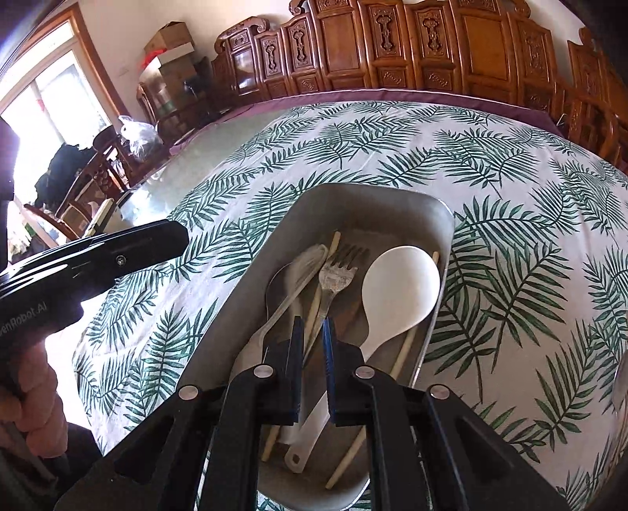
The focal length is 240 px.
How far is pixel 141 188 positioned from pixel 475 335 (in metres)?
0.847

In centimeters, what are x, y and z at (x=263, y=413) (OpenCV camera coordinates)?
(-1.6, 4.7, 6.5)

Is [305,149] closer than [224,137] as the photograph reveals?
Yes

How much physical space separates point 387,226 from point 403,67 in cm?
109.3

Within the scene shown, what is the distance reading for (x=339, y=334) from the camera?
0.554 feet

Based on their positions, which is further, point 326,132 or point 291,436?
point 326,132

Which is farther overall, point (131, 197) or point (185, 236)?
point (131, 197)

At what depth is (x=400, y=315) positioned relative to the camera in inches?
5.88

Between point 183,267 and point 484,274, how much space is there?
0.322 meters

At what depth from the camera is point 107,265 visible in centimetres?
7.6

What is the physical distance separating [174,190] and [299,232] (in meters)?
0.411

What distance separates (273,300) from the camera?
184 millimetres

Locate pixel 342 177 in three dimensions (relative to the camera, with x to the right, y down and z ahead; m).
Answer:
(0.037, -0.110, 0.289)

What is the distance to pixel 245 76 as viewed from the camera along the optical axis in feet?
3.979

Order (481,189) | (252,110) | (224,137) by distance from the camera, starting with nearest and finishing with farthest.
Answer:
(481,189)
(224,137)
(252,110)

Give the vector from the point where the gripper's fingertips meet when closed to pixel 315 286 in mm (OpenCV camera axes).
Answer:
(1, -20, 61)

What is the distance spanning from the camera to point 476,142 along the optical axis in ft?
0.898

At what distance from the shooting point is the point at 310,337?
0.169 metres

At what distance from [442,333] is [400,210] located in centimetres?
9.9

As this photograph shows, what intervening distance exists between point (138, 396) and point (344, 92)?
1247 mm

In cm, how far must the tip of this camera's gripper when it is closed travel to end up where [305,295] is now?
6.2

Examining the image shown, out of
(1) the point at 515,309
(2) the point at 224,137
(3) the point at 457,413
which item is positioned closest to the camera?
(3) the point at 457,413

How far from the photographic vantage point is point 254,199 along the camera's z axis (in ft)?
1.009

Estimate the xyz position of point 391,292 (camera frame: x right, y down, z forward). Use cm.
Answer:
(5.3, 1.8, 15.7)

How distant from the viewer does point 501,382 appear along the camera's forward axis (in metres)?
0.112

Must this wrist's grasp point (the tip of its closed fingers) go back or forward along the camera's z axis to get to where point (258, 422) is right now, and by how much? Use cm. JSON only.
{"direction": "back", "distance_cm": 6.8}

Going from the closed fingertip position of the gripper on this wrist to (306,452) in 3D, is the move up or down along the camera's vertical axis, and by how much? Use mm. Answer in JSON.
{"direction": "down", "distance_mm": 79}
